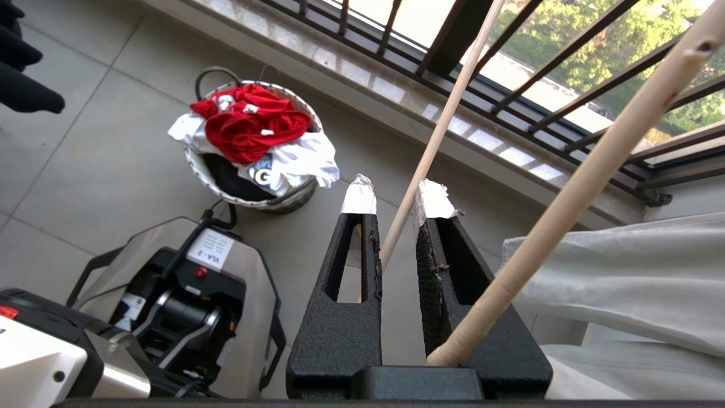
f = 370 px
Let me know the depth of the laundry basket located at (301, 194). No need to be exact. 40 inches
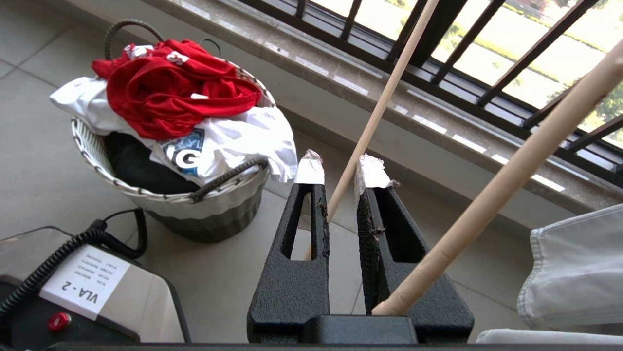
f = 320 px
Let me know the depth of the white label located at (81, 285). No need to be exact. 21 inches
